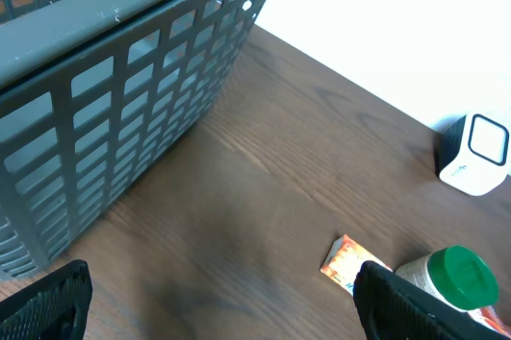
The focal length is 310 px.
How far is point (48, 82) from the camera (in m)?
0.110
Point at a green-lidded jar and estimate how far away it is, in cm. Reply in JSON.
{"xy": [450, 273], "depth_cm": 32.8}
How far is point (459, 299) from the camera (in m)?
0.321
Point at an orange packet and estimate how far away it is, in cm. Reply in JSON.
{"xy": [347, 255], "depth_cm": 36.6}
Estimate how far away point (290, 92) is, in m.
0.561
